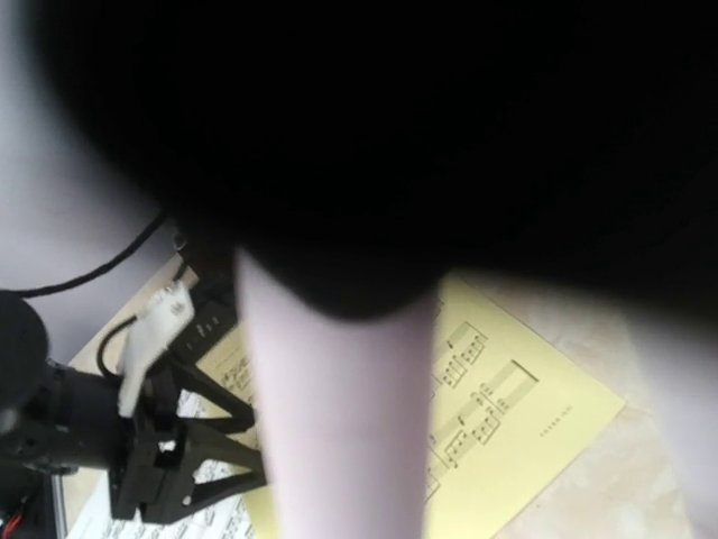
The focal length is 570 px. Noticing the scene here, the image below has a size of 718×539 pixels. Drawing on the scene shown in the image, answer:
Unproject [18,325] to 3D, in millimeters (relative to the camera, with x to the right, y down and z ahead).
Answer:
(-148, 24, 230)

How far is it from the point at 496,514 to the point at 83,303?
0.602m

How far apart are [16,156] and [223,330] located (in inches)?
17.74

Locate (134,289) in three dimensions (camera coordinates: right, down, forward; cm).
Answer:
(-28.7, 2.5, 72.1)

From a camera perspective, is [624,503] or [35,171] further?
[35,171]

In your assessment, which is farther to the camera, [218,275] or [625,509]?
[218,275]

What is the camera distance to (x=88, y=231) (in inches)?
26.19

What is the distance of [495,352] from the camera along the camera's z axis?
1.099ft

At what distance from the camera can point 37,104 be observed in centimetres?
58.1

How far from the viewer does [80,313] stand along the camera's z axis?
0.699 meters

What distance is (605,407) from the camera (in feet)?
0.900

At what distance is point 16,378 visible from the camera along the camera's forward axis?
221 mm

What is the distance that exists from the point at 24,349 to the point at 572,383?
0.271 meters

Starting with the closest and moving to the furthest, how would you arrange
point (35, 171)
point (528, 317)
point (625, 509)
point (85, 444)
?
point (625, 509), point (85, 444), point (528, 317), point (35, 171)

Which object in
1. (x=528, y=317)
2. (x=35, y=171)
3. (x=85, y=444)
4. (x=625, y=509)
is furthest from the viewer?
(x=35, y=171)

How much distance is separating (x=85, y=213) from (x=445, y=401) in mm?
519

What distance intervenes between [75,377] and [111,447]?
0.045 meters

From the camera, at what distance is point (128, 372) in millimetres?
315

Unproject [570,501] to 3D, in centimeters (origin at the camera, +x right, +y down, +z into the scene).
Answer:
(10.4, 11.1, 25.4)

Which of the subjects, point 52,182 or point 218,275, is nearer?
point 218,275

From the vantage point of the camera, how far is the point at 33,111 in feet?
1.911

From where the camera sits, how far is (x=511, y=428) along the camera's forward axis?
0.976 ft

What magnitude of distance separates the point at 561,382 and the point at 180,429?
0.212 metres
